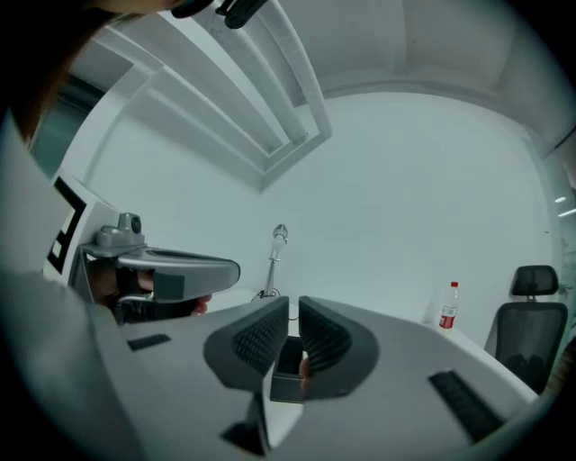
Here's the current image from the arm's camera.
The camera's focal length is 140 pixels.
Looking through the camera, pixel 175,295 is about 8 centimeters away.
Pixel 234,176 appears at a camera distance of 79 centimeters.
The estimated depth of pixel 273,187 from the camera is 95 centimeters.
Pixel 184,195 lies at roughly 54 centimeters from the camera.
Of pixel 256,261 and pixel 386,173, the camera is closer to pixel 386,173.
Going straight from pixel 273,187 to pixel 183,185 covers 58 centimeters.
The depth of pixel 183,185 is 53 centimeters.
